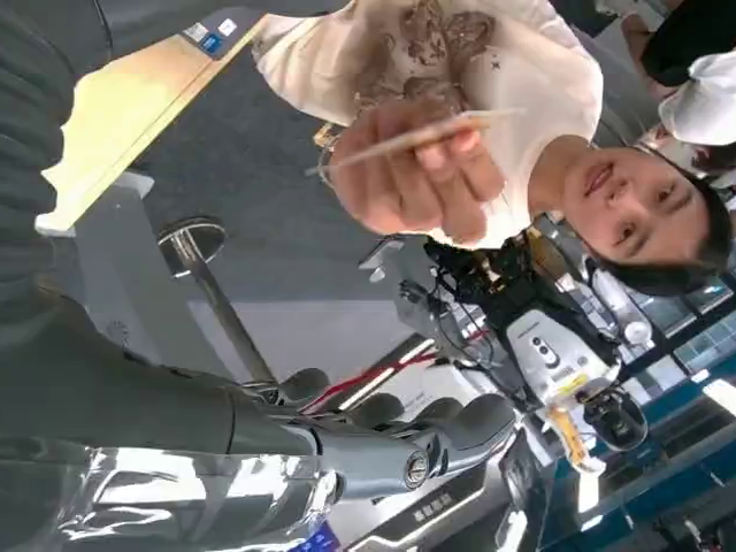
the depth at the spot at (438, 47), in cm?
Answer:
76.6 centimeters.
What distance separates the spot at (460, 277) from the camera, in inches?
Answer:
79.2 inches.
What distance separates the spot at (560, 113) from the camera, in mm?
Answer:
748 millimeters.
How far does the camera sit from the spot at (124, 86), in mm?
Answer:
498 millimeters.
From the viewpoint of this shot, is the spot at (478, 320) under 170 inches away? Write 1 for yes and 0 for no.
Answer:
1
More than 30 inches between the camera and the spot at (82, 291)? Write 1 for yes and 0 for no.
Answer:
1
